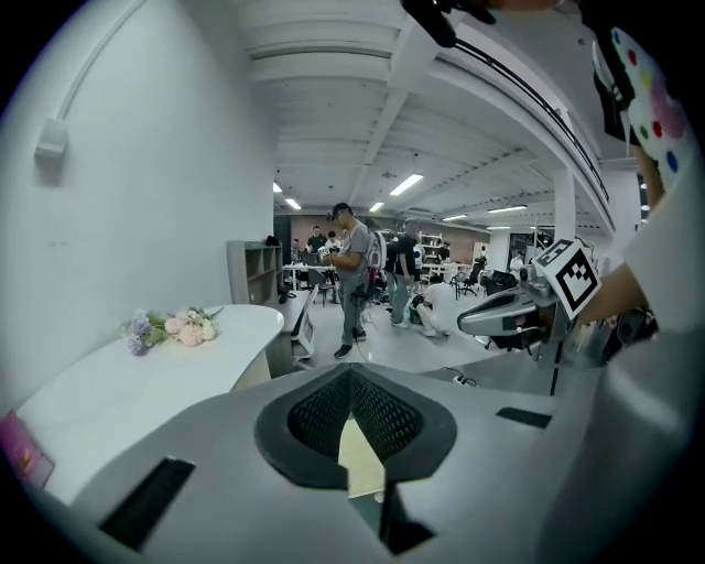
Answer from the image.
more distant of the point at (x=241, y=284) / the point at (x=370, y=160) ... The point at (x=370, y=160)
distance between the point at (x=257, y=257) and the point at (x=370, y=160) ... 3.0 m
less depth (the point at (x=266, y=184) vs the point at (x=316, y=143)) ... The point at (x=266, y=184)
Euclidean the point at (x=316, y=143)–the point at (x=398, y=359) ... 3.8 m
the point at (x=340, y=131) depth value ... 2.1 m
the point at (x=398, y=359) depth from viewpoint ... 2.2 m
